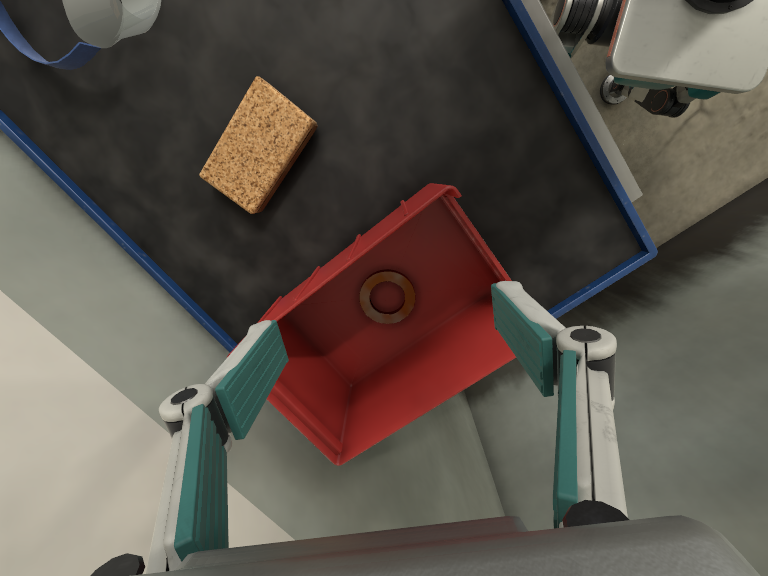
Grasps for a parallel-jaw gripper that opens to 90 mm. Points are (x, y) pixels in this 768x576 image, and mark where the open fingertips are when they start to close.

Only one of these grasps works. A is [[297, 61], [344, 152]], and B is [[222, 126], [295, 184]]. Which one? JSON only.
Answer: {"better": "B", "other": "slips"}

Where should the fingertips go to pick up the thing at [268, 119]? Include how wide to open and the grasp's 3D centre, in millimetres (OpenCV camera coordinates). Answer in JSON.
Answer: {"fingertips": [[226, 122], [298, 177]], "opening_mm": 85, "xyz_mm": [-122, -138, 359]}

